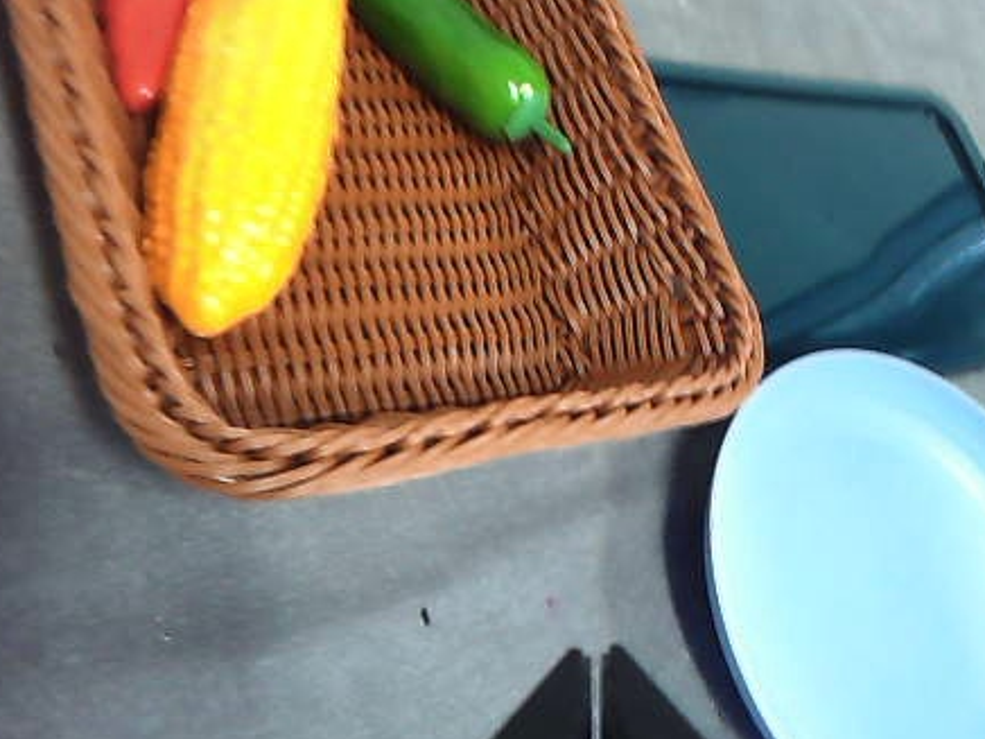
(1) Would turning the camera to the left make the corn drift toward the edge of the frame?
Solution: no
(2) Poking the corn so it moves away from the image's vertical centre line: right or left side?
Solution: right
